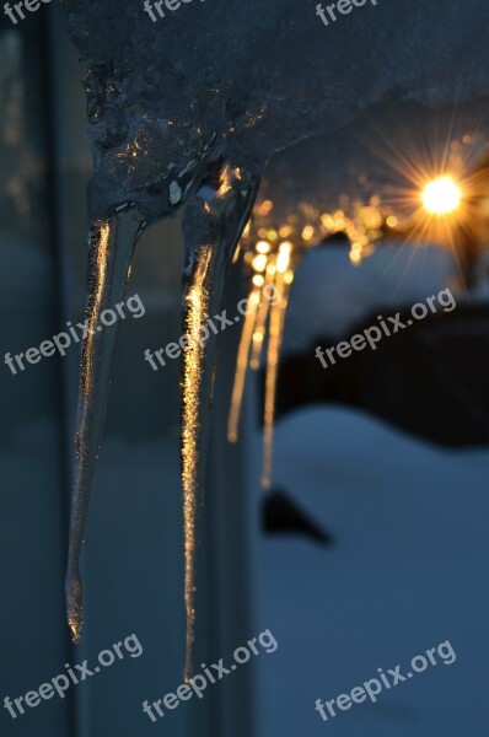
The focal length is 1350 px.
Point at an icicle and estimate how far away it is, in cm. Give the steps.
Location: (197, 362)
Edge pixels: (186, 676), (219, 160)
Apparent size = sqrt((219 - 186)^2 + (676 - 160)^2) = 517 px
Physical size: about 24.0 cm
Depth = focal length * physical size / apparent size = 1350 * 24.0 / 517 = 62.7 cm
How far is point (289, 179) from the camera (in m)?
0.794
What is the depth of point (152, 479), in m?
0.804
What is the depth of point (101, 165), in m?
0.600
